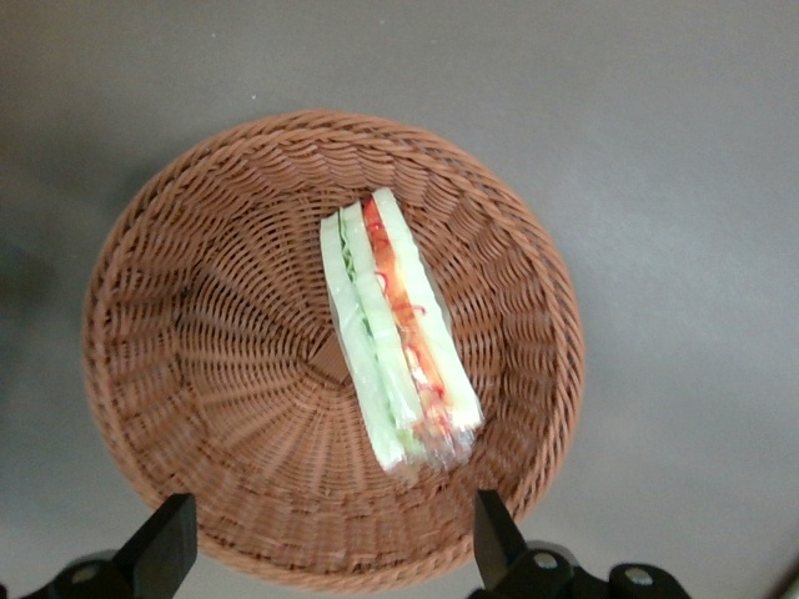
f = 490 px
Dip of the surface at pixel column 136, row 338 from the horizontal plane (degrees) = 57
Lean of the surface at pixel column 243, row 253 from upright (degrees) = 82
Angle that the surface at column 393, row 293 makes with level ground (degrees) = 38
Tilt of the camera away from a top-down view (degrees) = 11
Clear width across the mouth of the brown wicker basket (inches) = 10.7
